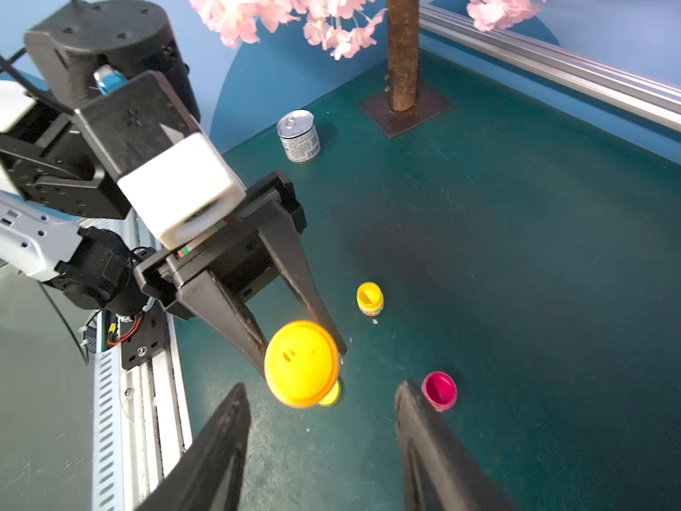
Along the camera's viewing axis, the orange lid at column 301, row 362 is 127 millimetres out.
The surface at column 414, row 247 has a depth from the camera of 434 millimetres.
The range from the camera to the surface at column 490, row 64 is 583 millimetres.
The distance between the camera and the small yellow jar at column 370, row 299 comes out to 374 millimetres.
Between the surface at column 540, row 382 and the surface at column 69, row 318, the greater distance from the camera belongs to the surface at column 69, row 318.
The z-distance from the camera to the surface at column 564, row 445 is 301 millimetres.
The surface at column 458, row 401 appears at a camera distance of 332 millimetres.
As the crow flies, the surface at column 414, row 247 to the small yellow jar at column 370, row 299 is 112 millimetres.
